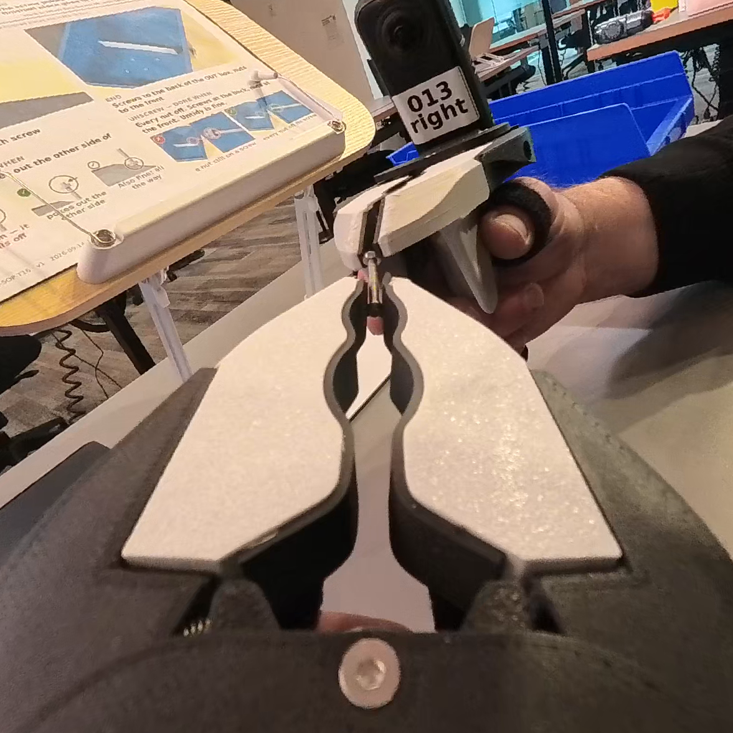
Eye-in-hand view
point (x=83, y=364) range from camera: 318.4 cm.
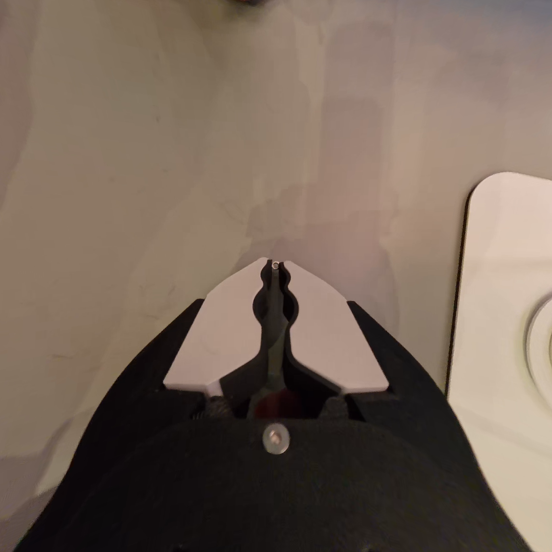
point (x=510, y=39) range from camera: 18.0 cm.
